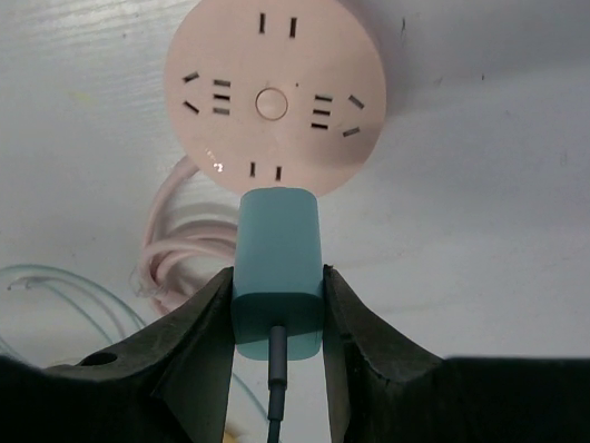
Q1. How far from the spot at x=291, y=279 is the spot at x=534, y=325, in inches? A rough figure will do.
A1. about 9 in

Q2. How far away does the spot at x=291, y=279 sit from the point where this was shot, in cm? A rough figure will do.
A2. about 12 cm

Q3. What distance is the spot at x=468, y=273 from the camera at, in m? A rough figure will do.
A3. about 0.26 m

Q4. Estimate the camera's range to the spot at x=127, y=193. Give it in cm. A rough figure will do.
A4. about 26 cm

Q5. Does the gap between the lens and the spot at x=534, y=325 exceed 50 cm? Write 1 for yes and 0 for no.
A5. 0

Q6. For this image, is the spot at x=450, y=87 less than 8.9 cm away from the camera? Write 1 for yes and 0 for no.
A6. 0

